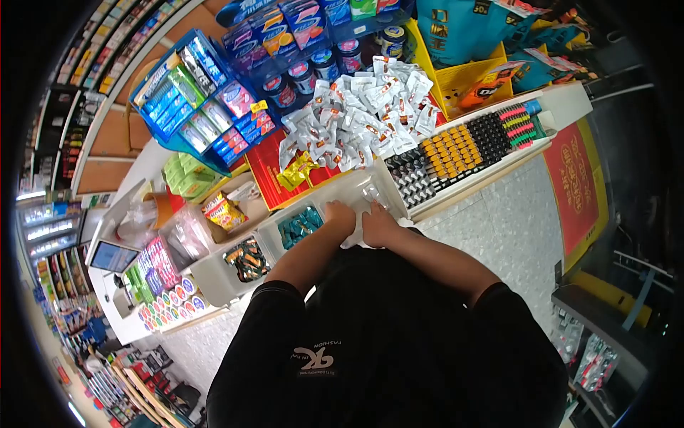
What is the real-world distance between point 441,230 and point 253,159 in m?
1.198

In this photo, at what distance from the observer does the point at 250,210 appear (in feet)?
1.832

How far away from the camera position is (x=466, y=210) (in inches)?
50.33

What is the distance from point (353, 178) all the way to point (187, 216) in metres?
0.490

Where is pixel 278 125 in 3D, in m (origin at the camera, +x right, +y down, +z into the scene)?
(-0.151, -0.206, 0.410)

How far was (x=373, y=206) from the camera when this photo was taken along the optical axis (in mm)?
559

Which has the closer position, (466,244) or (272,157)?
(272,157)

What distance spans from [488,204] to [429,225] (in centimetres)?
46.2

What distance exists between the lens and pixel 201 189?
39.7 centimetres

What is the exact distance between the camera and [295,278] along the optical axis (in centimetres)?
33.1

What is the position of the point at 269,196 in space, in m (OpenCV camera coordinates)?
(-0.174, -0.058, 0.447)

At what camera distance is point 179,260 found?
0.511 metres

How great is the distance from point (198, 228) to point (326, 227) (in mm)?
336

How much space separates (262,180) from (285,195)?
0.065 metres

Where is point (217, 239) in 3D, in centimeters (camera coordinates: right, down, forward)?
(-35.6, 4.3, 50.8)

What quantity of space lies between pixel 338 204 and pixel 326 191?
0.318 ft

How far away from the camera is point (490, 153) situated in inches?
15.61

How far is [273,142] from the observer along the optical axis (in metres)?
0.432

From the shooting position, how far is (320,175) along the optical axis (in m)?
0.436
